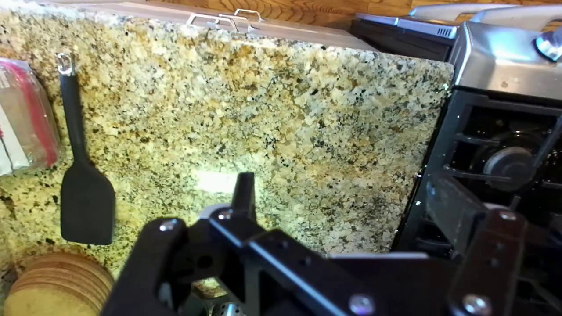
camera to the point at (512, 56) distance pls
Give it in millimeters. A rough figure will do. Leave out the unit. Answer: 454
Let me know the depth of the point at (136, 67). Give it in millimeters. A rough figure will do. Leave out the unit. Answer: 480
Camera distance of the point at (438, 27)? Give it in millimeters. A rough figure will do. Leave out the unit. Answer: 552
